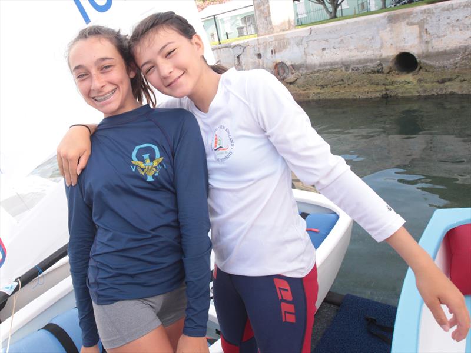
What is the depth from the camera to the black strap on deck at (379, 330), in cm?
190.5
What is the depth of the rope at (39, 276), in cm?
173.9
